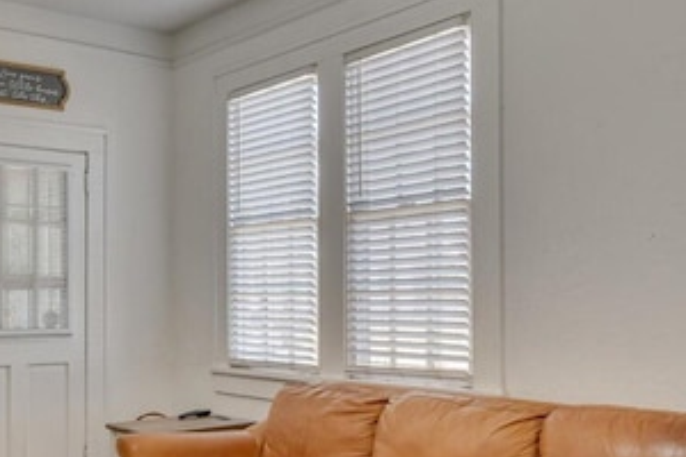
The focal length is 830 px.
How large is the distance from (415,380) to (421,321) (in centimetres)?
27

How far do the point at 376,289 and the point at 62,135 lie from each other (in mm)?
2148

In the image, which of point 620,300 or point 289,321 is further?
point 289,321

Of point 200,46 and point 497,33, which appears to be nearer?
point 497,33

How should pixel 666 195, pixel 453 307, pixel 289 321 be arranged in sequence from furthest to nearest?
pixel 289 321
pixel 453 307
pixel 666 195

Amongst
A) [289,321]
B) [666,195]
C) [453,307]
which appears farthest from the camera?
[289,321]

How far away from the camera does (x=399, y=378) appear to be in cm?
382

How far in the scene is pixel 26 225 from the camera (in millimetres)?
4592

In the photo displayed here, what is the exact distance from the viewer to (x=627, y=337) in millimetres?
3114

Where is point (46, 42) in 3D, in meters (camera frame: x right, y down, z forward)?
(-1.74, -1.10, 4.77)

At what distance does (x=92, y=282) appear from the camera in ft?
16.0

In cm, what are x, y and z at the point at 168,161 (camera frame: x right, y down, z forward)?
(-114, -44, 531)

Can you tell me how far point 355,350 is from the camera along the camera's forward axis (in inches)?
159

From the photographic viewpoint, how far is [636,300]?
310cm

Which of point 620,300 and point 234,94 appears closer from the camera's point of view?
point 620,300

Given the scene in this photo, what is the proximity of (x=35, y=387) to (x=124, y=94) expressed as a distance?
6.20 feet

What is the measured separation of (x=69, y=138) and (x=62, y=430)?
5.72 feet

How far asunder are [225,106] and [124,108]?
0.69m

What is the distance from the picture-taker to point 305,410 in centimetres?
353

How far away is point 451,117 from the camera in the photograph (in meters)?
3.70

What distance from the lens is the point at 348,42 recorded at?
4.17 meters

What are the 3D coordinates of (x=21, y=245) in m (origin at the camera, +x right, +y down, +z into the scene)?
(-1.85, 0.09, 4.57)

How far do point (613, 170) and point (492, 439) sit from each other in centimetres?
108
